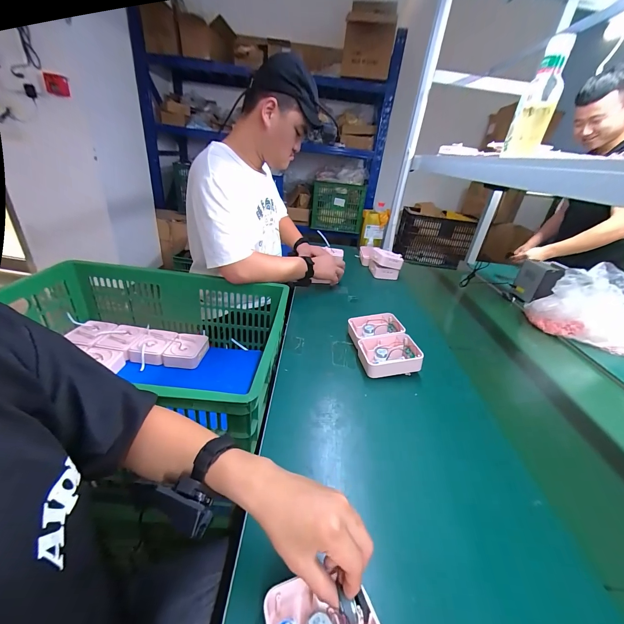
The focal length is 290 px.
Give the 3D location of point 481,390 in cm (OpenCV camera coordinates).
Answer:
(37.2, 17.2, 62.8)

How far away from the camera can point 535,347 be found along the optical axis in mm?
942

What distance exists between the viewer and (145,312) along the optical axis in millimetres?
912

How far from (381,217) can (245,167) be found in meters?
0.755

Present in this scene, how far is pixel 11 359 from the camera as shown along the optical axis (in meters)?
0.224

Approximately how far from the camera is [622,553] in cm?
38.2

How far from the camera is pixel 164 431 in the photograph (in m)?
0.369

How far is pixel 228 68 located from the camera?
1.999m

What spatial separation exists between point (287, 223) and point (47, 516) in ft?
3.854

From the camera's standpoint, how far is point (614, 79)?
43.91 inches

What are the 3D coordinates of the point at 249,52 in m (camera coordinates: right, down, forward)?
(-0.453, -1.889, 2.084)

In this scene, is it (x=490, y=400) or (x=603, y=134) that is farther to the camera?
(x=603, y=134)

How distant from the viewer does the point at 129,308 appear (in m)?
0.907

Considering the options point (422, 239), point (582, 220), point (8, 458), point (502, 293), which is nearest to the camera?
point (8, 458)

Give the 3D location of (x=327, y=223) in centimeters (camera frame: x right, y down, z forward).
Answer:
(14.0, -79.2, 256.6)

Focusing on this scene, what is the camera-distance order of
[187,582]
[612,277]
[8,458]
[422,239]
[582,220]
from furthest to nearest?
1. [422,239]
2. [582,220]
3. [612,277]
4. [187,582]
5. [8,458]

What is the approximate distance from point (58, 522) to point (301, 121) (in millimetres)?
946

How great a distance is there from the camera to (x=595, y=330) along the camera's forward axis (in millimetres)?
819

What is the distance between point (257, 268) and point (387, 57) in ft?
7.815

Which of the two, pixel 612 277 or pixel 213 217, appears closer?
pixel 213 217

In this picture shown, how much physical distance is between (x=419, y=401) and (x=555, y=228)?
150.8cm

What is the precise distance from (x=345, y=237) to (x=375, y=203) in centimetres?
40.7

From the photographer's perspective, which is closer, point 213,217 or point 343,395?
point 343,395
